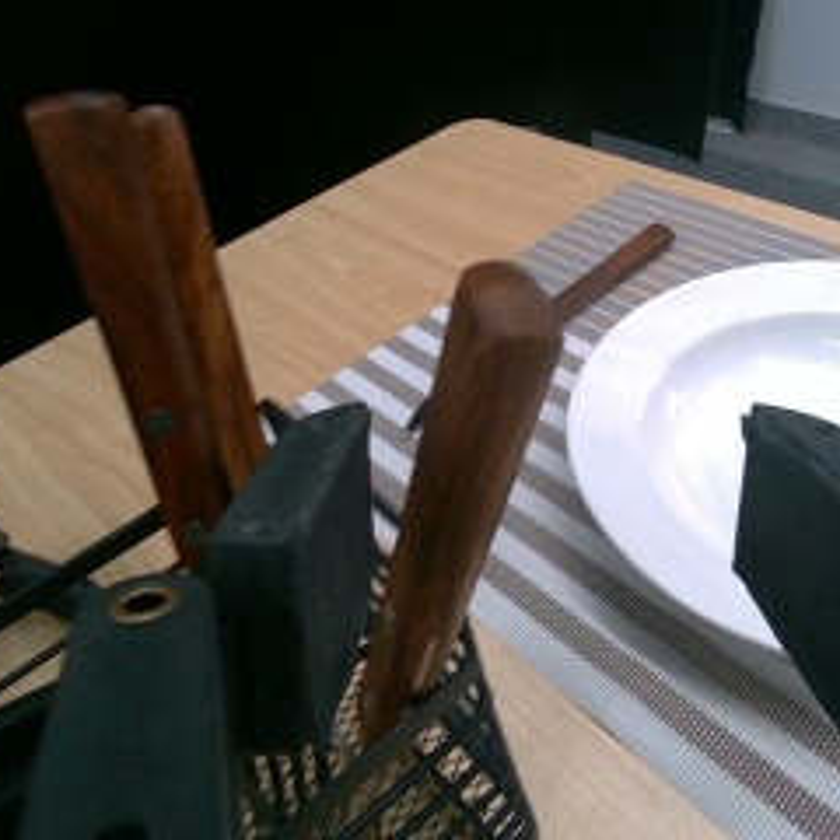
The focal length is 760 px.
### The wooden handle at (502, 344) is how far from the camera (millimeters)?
around 84 mm

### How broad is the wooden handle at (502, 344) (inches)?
around 0.5 in

